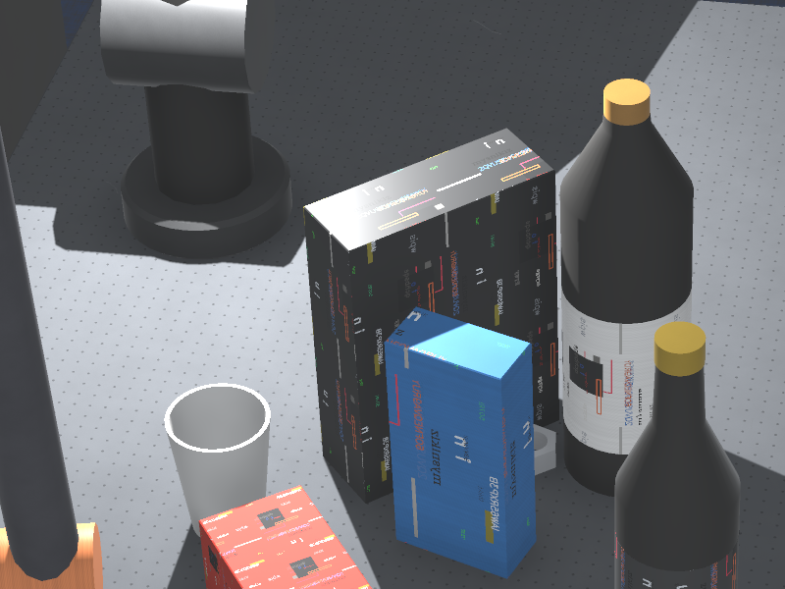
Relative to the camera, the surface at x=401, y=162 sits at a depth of 2.4 m.
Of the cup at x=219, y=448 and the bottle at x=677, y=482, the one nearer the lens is the bottle.
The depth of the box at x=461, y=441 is 2.0 m.
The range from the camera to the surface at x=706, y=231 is 2.4 m.
